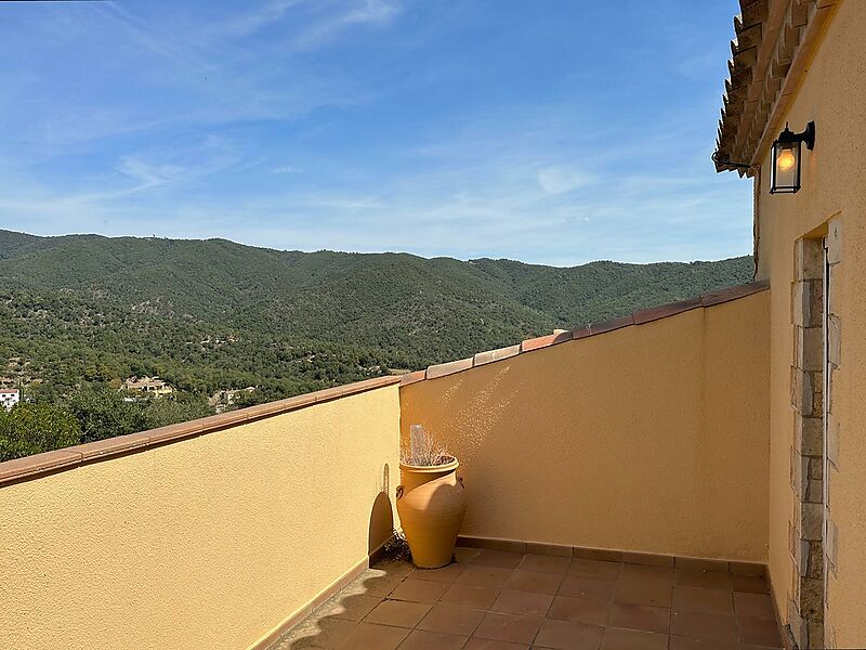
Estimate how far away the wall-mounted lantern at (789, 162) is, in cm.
267.6
